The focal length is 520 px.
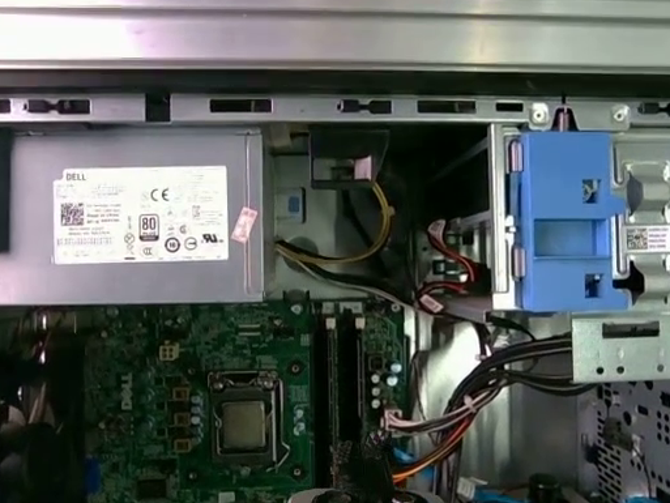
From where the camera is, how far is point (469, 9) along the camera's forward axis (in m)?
0.23

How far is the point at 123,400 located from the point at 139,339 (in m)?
0.04

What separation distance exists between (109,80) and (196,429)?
9.62 inches

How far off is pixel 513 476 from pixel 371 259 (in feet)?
0.67

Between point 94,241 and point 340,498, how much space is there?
0.575ft

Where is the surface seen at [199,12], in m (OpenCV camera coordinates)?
(-0.056, -0.099, 0.215)

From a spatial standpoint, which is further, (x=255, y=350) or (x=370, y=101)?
(x=255, y=350)

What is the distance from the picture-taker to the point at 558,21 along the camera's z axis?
0.23 metres

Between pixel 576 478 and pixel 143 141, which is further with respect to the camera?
pixel 576 478

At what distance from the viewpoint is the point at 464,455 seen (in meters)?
0.40

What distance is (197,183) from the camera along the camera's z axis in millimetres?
234

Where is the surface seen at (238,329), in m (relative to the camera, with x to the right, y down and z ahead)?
(-0.070, 0.057, 0.373)

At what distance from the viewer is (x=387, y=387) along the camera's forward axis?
37.6 centimetres

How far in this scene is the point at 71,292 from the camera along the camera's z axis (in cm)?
22.9

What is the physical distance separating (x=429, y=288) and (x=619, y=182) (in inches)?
5.51

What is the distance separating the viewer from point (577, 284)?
9.15 inches

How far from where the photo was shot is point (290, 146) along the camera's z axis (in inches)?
13.65

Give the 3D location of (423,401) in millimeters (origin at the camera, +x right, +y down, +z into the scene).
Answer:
(68, 115, 394)

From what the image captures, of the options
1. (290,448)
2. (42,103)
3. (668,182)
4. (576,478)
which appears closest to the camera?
(42,103)

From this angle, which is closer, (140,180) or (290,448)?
(140,180)

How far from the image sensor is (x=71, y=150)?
9.09 inches

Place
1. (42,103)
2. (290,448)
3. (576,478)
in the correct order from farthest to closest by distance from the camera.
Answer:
(576,478), (290,448), (42,103)

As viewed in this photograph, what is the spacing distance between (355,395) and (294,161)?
17.8 cm
